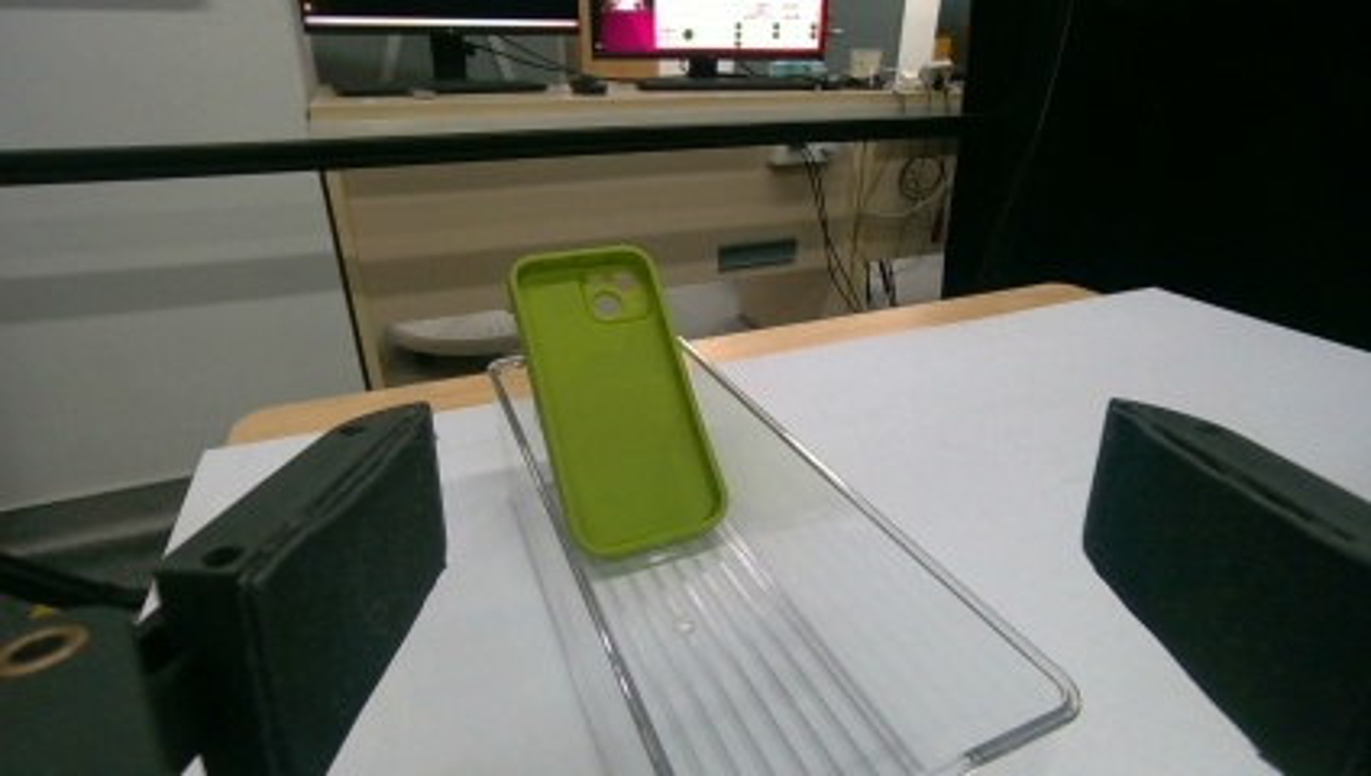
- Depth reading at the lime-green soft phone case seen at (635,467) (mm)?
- Roughly 332 mm.
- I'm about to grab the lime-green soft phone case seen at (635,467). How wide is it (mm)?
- Somewhere near 75 mm.
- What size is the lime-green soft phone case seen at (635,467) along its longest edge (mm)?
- Around 152 mm long.
